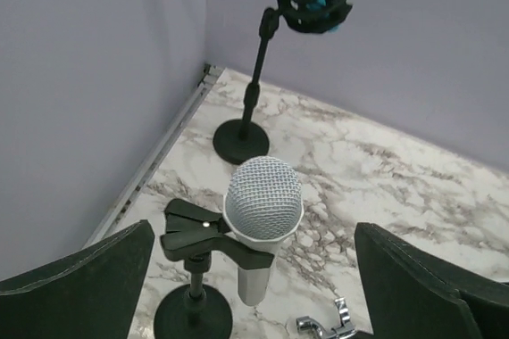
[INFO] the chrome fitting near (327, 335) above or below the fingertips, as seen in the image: below
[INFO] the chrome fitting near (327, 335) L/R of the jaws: right
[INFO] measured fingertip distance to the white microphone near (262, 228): 51 millimetres
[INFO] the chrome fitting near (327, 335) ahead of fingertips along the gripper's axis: 78 millimetres
